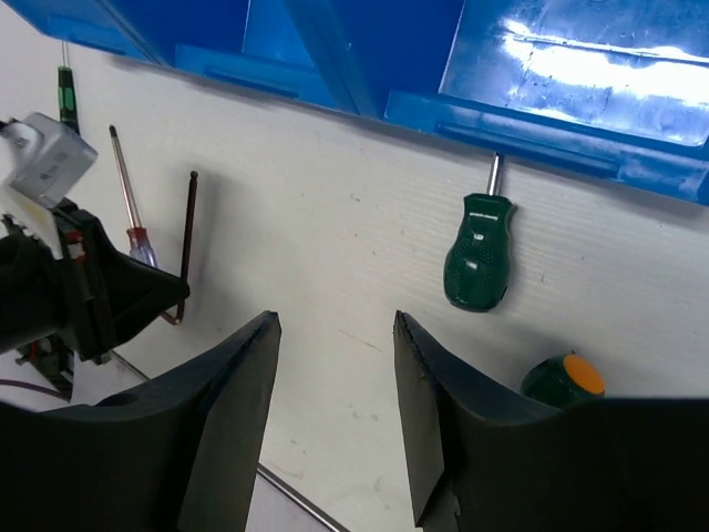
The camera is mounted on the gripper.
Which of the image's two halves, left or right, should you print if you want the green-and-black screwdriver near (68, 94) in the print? Left
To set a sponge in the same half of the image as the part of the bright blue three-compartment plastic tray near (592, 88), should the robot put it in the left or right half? Right
